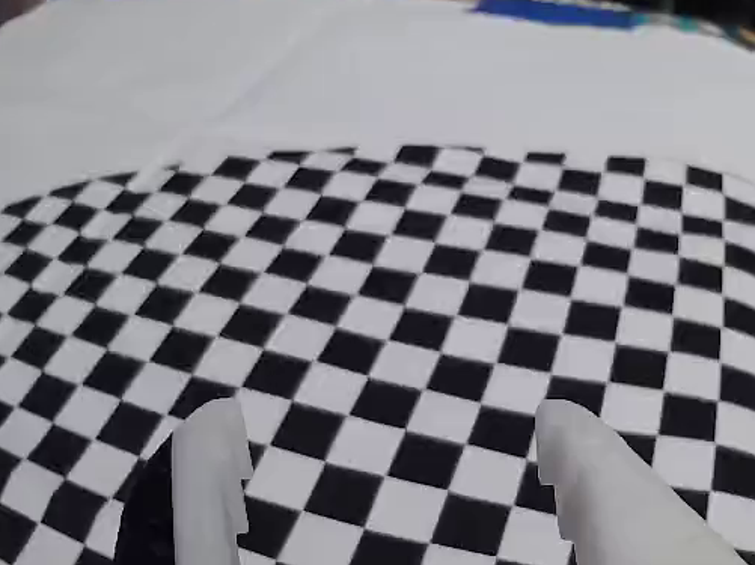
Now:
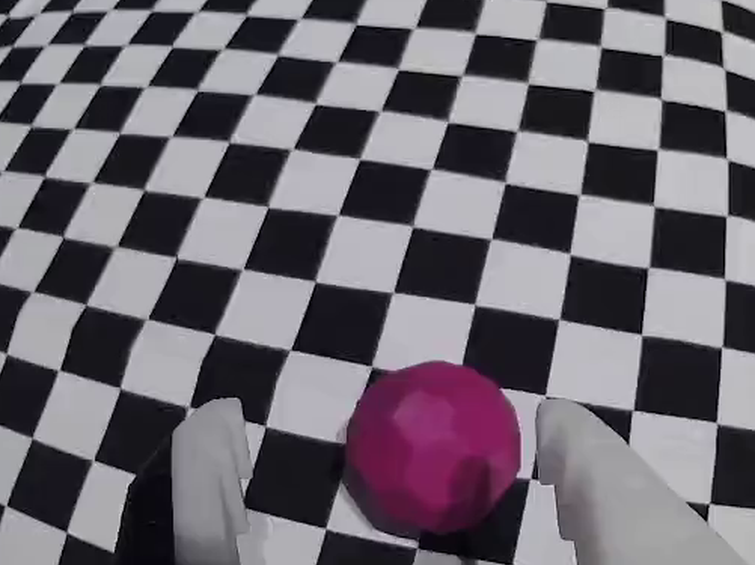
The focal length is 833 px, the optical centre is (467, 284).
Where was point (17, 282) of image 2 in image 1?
[93, 488]
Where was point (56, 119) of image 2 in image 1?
[130, 350]
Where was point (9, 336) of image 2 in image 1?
[85, 532]
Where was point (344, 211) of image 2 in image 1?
[389, 474]
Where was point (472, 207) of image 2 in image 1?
[497, 480]
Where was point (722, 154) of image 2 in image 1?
[711, 439]
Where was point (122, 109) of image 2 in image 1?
[193, 353]
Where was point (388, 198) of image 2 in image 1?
[427, 467]
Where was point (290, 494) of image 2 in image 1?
out of view
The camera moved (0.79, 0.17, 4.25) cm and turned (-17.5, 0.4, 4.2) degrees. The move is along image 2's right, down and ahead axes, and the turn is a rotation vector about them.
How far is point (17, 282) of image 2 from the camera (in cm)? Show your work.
Same point in image 1: (93, 488)
Lens distortion: too large to triangulate
Depth by eye: about 20.5 cm
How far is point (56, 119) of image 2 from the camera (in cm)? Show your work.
Same point in image 1: (130, 350)
Lens distortion: too large to triangulate
Depth by eye: about 24.3 cm
